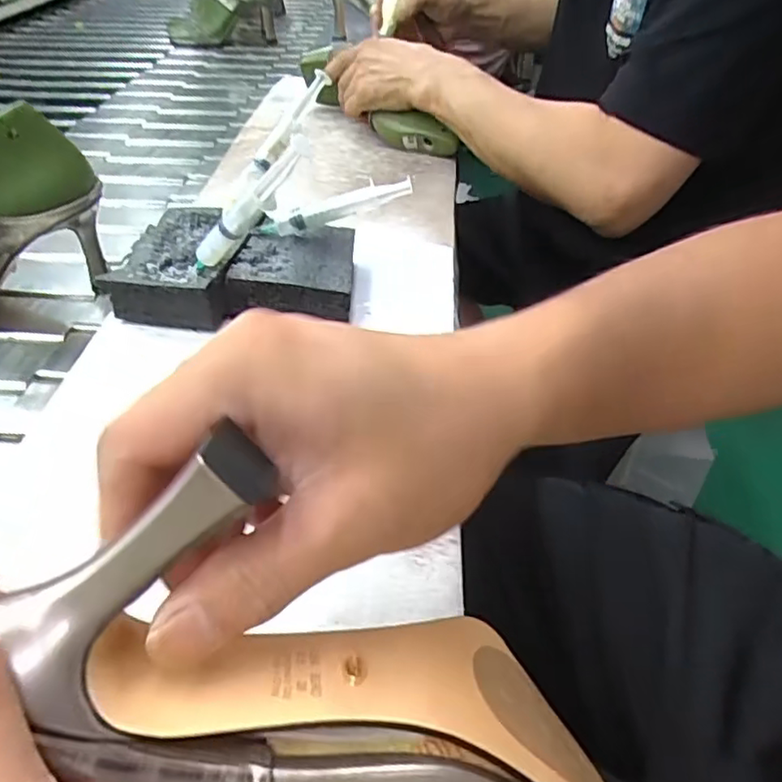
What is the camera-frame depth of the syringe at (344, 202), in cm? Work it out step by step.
Edge pixels: (257, 234), (410, 177)
Real size across the line of sight ≈ 12.4 cm
Size in pixels = √((410 - 257)² + (234 - 177)²) = 163 px
Focal length ≈ 640 px
Depth = focal length × real size / size in pixels = 640 × 12.4 / 163 = 48.7 cm
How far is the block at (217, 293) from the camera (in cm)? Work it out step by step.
Edge pixels: (99, 279), (350, 302)
Real size across the line of sight ≈ 19.2 cm
Size in pixels = √((350 - 99)² + (302 - 279)²) = 252 px
Depth = focal length × real size / size in pixels = 640 × 19.2 / 252 = 48.8 cm
